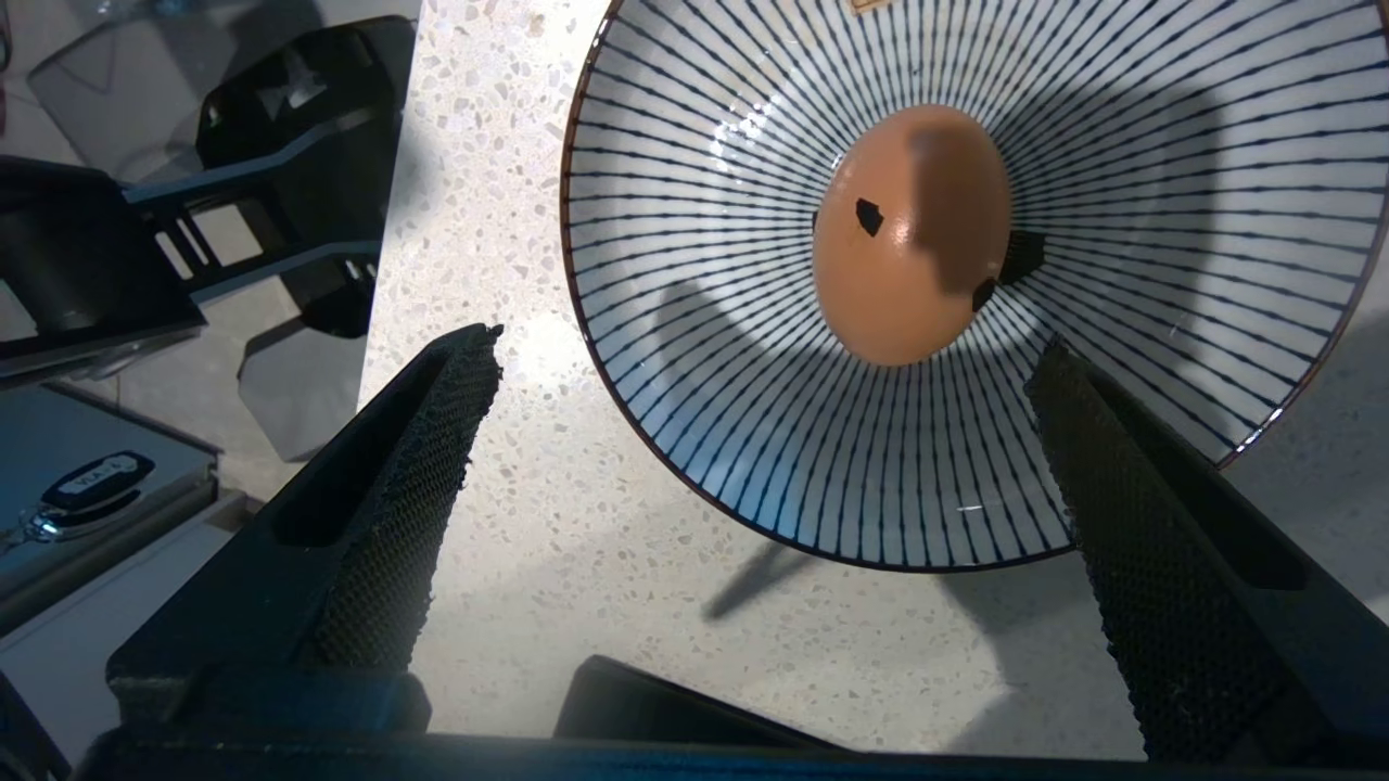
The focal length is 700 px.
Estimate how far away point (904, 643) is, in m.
0.234
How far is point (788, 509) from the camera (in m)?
0.196
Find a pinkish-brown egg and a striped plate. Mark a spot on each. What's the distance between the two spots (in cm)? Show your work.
Pinkish-brown egg: at (910, 234), depth ≈ 14.2 cm
Striped plate: at (673, 456), depth ≈ 19.2 cm
Offset across the image ≈ 7.0 cm
Depth offset = 19.2 - 14.2 = 5.0 cm
Total distance = √(offset across the image² + depth offset²) = √(7.0² + 5.0²) = 8.6 cm
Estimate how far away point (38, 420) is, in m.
1.188
